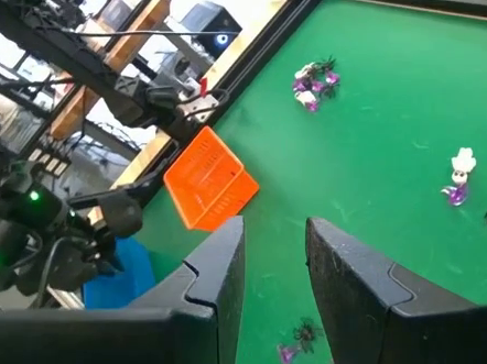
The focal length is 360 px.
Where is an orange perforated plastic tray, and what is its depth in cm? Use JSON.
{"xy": [209, 183], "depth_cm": 58.9}
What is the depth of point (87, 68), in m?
0.547
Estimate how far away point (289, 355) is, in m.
0.360
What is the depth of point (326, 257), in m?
0.086
